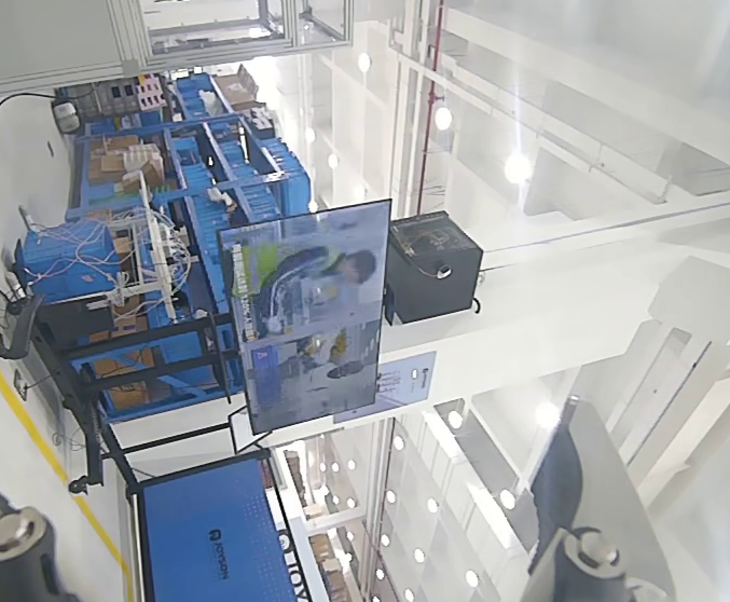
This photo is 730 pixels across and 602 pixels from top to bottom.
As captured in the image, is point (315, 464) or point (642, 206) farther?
point (315, 464)

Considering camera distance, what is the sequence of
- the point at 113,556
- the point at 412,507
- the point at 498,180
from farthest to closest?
the point at 412,507
the point at 498,180
the point at 113,556

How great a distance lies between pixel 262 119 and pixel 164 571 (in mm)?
3913

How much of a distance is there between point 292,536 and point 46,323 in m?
2.165

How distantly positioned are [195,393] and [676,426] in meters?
3.621

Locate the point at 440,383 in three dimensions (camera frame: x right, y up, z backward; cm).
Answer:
(57.2, -62.4, -393.6)

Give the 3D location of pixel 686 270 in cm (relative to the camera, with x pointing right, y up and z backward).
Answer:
(221.7, 20.6, -378.2)

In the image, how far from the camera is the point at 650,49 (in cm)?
376.7

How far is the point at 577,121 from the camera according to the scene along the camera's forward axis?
4.351 m

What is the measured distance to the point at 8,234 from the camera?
8.159ft

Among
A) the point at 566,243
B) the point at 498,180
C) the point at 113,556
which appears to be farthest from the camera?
the point at 498,180

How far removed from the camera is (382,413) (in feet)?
13.105

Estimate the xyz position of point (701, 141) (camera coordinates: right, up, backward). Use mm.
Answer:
(2182, 1024, -3653)

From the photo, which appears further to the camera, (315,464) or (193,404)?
(315,464)

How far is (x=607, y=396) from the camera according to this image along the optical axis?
454.7cm

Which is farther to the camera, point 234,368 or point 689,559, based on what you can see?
point 689,559

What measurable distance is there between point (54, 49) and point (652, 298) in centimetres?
409.9

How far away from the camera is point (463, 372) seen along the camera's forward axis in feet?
12.910

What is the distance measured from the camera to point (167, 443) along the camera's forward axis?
354.9 centimetres

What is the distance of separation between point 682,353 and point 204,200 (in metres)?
3.706

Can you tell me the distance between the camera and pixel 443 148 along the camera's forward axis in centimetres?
544.5

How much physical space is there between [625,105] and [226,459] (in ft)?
12.731

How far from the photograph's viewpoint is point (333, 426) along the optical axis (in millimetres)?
3924
